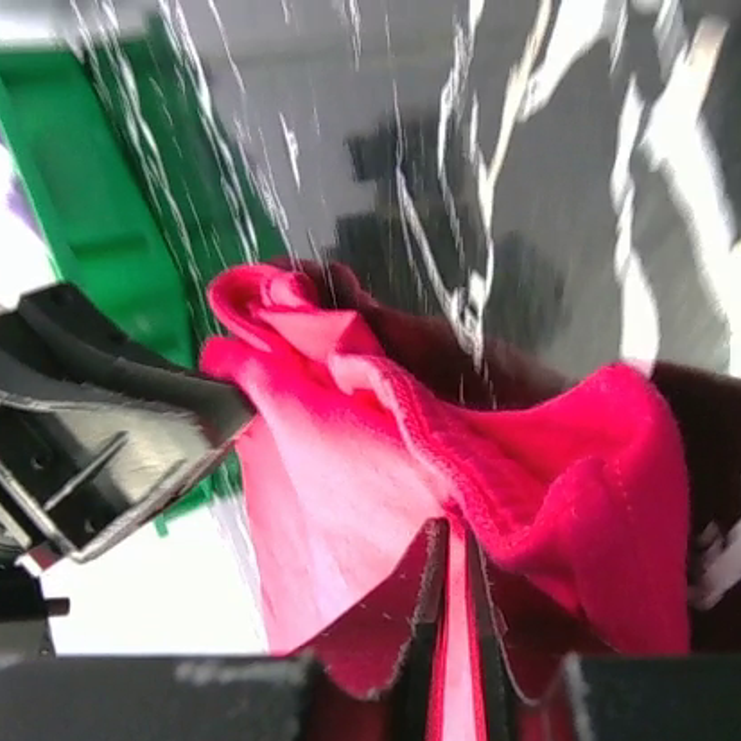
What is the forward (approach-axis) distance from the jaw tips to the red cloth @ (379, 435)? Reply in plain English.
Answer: The gripper's remaining advance to be level with the red cloth @ (379, 435) is 0.9 inches.
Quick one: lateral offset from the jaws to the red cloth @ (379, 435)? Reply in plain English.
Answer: The side-to-side move that centers the gripper on the red cloth @ (379, 435) is 0.7 inches to the left.
